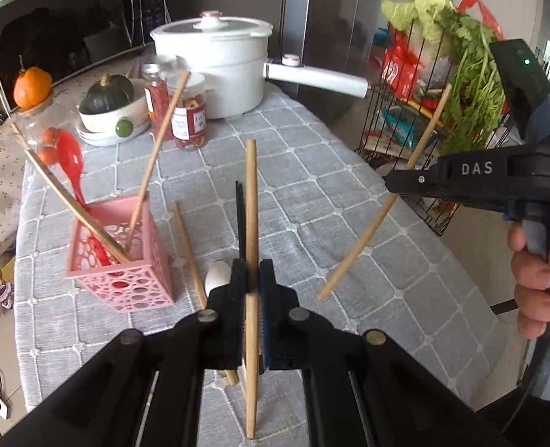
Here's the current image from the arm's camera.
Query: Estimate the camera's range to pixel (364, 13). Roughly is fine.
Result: 70 centimeters
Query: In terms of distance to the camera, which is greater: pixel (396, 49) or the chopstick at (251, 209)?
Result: pixel (396, 49)
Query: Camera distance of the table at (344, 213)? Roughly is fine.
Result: 33 centimeters
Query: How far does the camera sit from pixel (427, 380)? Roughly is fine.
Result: 5 centimeters
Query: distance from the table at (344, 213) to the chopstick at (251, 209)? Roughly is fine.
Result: 22 centimeters
